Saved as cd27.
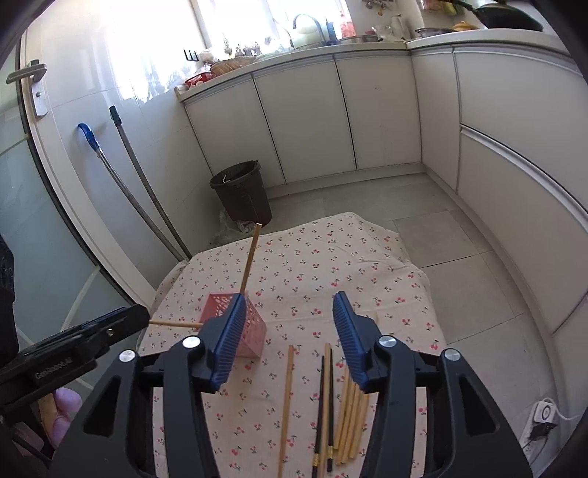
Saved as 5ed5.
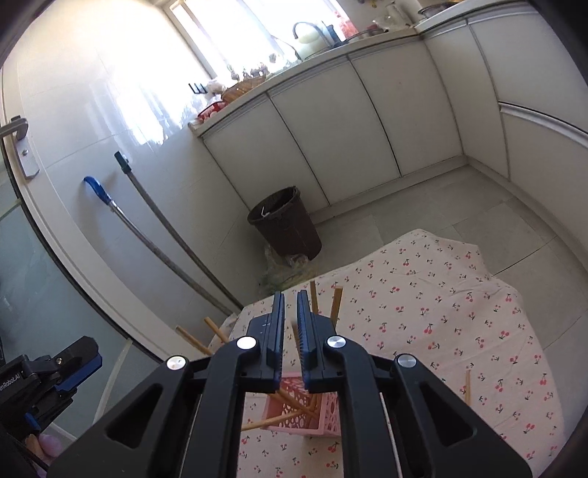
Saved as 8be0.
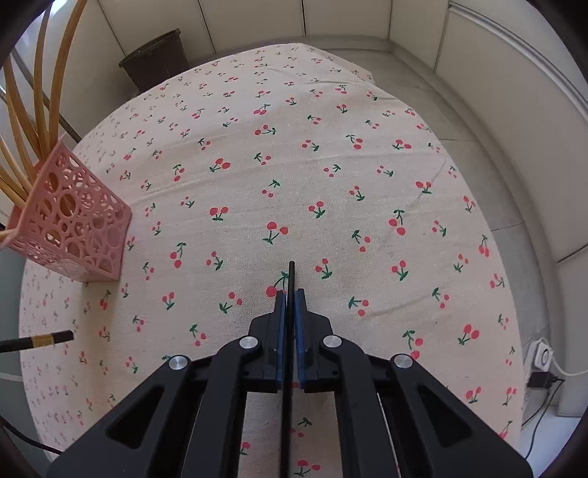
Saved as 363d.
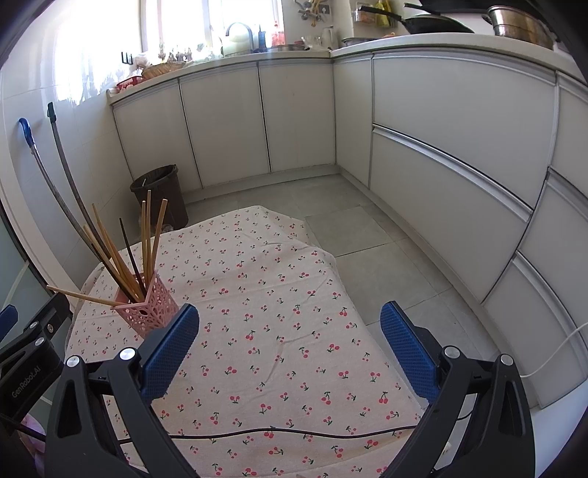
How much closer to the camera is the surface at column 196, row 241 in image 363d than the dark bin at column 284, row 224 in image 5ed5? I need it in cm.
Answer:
39.9 centimeters.
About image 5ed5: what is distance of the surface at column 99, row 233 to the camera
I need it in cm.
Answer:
42.4 centimeters.
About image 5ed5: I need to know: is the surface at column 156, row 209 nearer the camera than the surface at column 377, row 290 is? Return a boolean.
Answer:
False
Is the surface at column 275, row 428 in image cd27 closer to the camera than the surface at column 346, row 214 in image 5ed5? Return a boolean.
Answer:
True
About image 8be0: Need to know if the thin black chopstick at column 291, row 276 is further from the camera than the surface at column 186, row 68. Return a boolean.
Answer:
False
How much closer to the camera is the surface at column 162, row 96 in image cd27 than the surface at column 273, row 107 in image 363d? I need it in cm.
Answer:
24.5 centimeters.
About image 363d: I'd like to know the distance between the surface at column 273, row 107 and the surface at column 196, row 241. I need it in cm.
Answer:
88.4 centimeters.
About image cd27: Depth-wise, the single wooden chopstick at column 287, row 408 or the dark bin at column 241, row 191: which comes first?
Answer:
The single wooden chopstick.
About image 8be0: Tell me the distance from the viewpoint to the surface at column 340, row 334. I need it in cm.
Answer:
11.5 centimeters.
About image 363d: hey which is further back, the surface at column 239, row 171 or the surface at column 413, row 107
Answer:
The surface at column 239, row 171.
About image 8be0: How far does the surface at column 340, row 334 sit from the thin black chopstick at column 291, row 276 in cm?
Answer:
4.3 centimeters.
